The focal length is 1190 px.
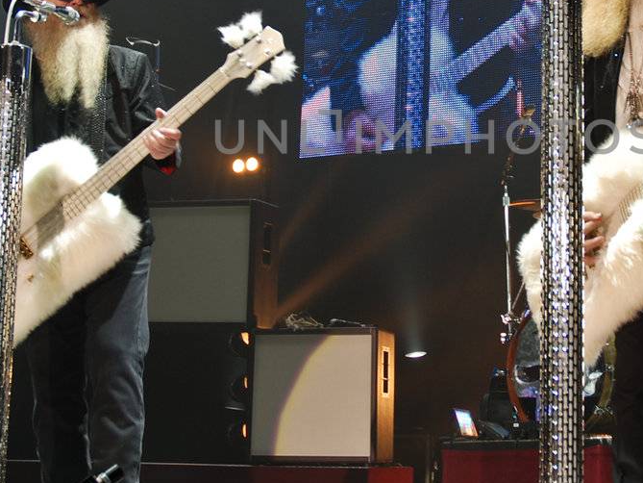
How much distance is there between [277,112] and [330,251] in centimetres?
100

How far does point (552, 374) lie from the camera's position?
2.16m

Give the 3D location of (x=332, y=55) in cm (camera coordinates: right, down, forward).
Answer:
(6, -115, 731)

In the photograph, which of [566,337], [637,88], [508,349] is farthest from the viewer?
[508,349]

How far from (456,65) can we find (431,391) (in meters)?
2.22

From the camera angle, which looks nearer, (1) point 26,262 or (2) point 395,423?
(1) point 26,262

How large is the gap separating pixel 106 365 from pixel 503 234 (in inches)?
183

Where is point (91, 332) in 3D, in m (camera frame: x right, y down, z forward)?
(-0.60, 0.24, 3.25)

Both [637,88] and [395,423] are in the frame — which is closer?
[637,88]

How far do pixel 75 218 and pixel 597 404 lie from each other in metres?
3.04

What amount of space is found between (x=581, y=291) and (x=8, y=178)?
56.4 inches

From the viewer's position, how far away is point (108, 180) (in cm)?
314

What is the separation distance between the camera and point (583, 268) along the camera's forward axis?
7.50ft

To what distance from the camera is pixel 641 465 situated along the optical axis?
2.56 meters

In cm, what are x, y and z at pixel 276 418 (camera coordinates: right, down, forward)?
(-23, 92, 640)

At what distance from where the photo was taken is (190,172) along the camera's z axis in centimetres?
755

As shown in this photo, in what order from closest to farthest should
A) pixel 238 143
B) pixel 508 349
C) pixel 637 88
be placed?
pixel 637 88 → pixel 508 349 → pixel 238 143

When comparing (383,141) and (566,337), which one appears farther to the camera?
(383,141)

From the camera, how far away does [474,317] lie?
7627mm

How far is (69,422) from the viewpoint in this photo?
3.24 meters

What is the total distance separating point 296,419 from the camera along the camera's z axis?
6.36 metres

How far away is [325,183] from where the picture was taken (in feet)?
26.3

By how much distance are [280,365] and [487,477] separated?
1.67 m
